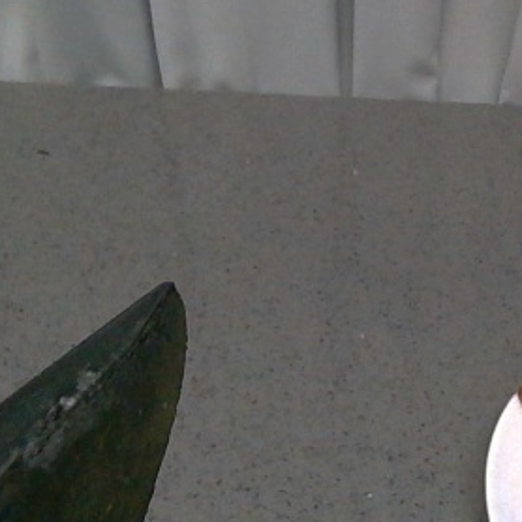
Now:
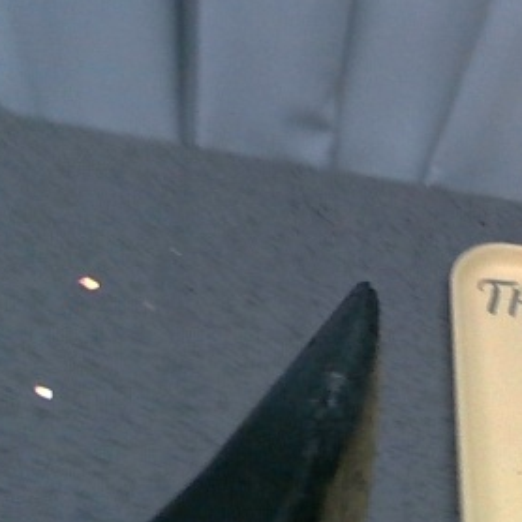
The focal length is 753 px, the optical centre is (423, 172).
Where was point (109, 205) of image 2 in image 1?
[316, 130]
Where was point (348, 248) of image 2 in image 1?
[460, 138]
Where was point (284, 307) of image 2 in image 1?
[432, 168]
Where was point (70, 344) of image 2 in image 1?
[323, 192]
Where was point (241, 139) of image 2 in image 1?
[380, 89]
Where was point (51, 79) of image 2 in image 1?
[262, 66]
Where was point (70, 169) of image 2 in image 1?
[286, 115]
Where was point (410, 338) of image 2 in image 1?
[507, 176]
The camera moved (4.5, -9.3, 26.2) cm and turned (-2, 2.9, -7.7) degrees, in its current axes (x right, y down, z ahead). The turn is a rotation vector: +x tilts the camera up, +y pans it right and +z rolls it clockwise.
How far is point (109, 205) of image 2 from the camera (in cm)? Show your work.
Match in image 1: (316, 130)
Lens distortion: small
Without the rotation = (316, 130) rotated by (2, -2.9, 7.7) degrees = (285, 86)
Parallax in x = 285 - 109 = 176 px
Pixels from centre = 285 - 423 = -138 px
Depth = (focal length · move right - pixels from centre · move ahead) / parallax = (753 · 4.5 - (-138) · 26.2) / 176 = (3388.5 - (-3615.6)) / 176 = 7004.1 / 176 = 39.8 cm
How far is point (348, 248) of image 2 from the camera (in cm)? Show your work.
Match in image 1: (460, 138)
Lens distortion: small
Without the rotation = (460, 138) rotated by (2, -2.9, 7.7) degrees = (428, 114)
Parallax in y = 114 - 248 = -134 px
Pixels from centre = 114 - 172 = -58 px
Depth = (focal length · move down - pixels from centre · move ahead) / parallax = (753 · (-9.3) - (-58) · 26.2) / (-134) = (-7002.9 - (-1519.6)) / (-134) = -5483.3 / (-134) = 40.9 cm
